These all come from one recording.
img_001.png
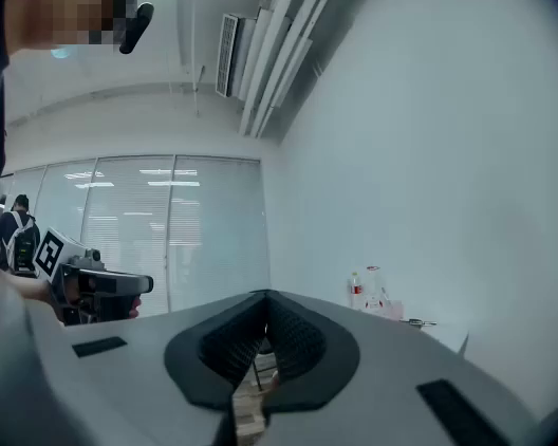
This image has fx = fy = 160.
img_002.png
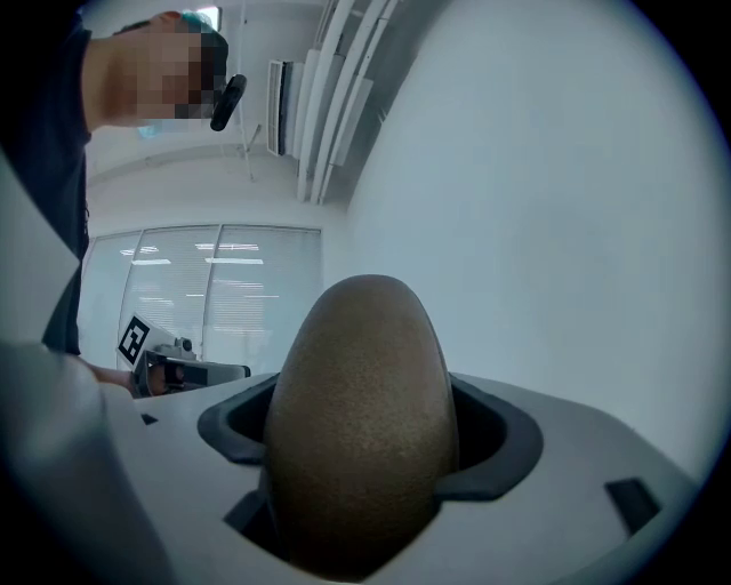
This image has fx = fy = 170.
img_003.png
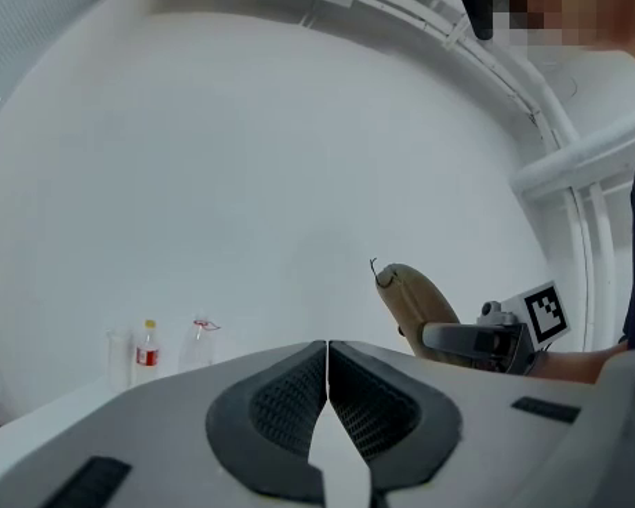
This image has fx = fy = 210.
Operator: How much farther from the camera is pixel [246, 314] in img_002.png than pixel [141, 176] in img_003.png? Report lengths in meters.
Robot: 0.77 m
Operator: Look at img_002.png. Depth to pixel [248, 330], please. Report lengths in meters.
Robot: About 1.33 m
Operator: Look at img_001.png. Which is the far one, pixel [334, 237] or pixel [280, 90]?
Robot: Pixel [280, 90]
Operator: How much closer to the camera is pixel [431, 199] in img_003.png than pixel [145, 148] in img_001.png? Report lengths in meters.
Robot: 0.65 m
